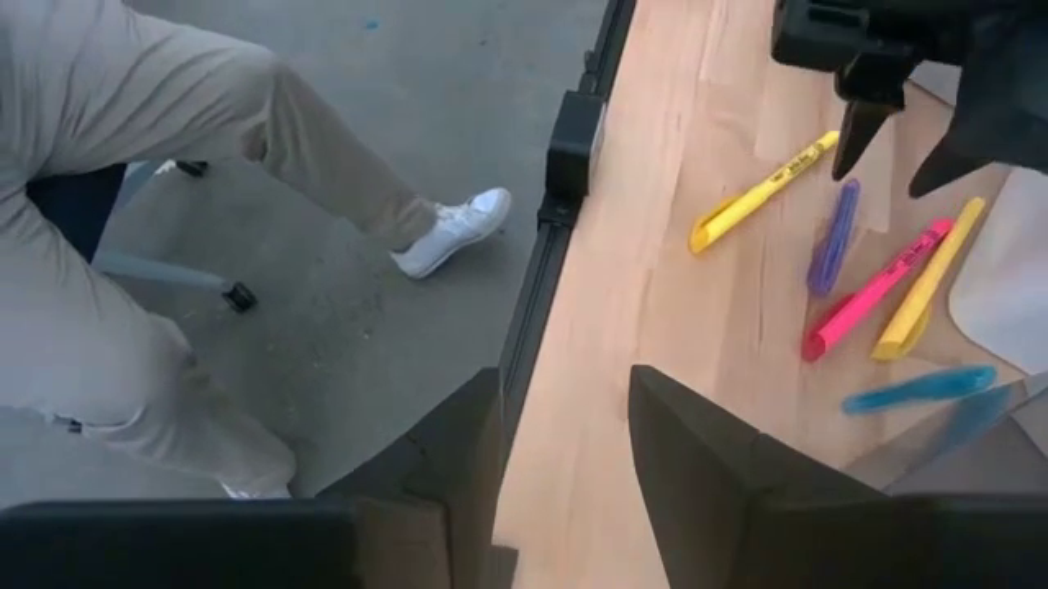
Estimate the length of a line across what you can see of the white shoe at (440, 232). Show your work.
Real size ~ 29.0 cm
Opposite edges: (395, 262), (507, 191)
Size in pixels = sqrt((507 - 395)**2 + (262 - 191)**2) = 133 px
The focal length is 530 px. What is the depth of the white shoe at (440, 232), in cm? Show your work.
Depth = focal length * real size / size in pixels = 530 * 29.0 / 133 = 115.6 cm
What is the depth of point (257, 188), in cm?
130.7
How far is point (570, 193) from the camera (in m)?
0.335
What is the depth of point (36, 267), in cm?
51.5
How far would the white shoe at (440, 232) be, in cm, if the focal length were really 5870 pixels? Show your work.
Depth = focal length * real size / size in pixels = 5870 * 29.0 / 133 = 1279.9 cm
